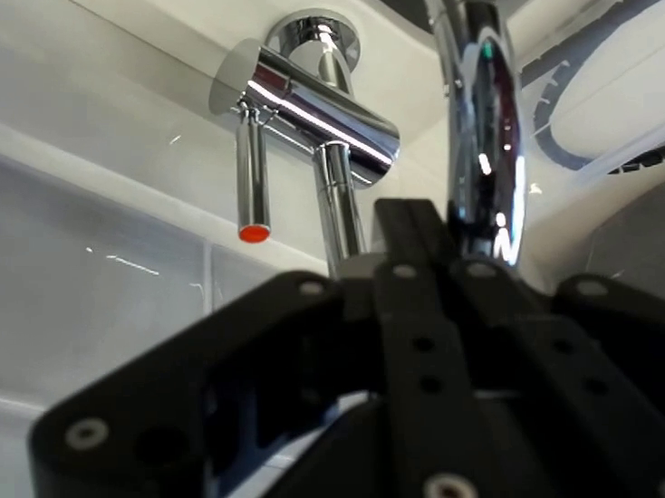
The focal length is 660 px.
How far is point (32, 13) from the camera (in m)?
0.320
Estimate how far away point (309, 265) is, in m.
0.362
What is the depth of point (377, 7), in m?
0.365
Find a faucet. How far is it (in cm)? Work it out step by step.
Location: (486, 155)
Edge pixels: (447, 105), (517, 97)
Apparent size = sqrt((517 - 447)**2 + (105 - 97)**2) = 70 px
Real size ~ 1.5 cm
Distance = focal length * real size / apparent size = 660 * 1.5 / 70 = 14.1 cm
